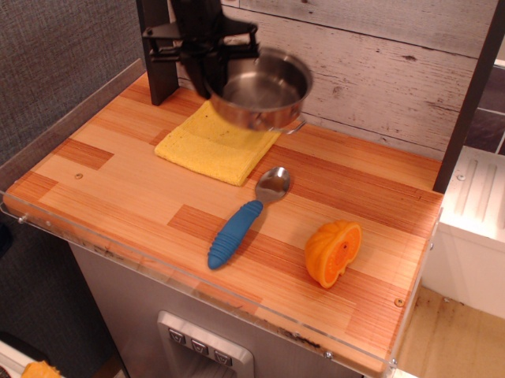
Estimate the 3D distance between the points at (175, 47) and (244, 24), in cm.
7.1
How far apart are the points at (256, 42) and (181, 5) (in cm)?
7.2
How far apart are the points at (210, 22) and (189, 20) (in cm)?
1.7
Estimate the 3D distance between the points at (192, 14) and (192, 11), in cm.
0.3
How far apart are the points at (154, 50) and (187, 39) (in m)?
0.04
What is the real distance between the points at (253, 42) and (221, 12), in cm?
4.5
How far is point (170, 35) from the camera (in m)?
0.42
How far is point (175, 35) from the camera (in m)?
0.42
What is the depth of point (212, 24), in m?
0.41
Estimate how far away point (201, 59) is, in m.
0.43
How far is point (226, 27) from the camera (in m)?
0.41
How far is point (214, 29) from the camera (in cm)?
41.3
